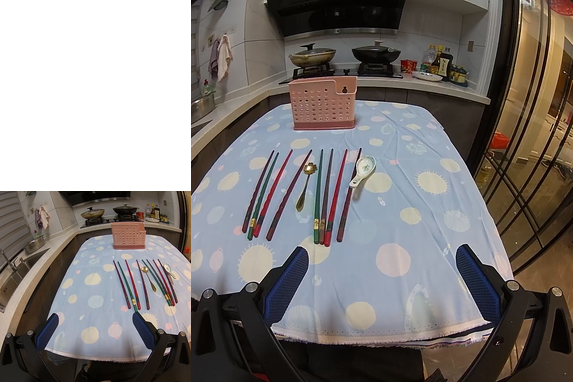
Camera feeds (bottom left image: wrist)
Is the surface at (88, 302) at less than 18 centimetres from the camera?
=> Nope
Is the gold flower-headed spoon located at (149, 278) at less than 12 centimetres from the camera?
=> Nope
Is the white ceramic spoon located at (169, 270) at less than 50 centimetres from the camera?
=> Yep
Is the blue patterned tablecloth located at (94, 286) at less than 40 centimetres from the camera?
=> Yep
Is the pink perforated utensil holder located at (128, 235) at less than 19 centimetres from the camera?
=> Nope
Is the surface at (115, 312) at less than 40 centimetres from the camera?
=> Yep
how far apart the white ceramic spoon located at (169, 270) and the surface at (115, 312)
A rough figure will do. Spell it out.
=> Twenty-nine centimetres
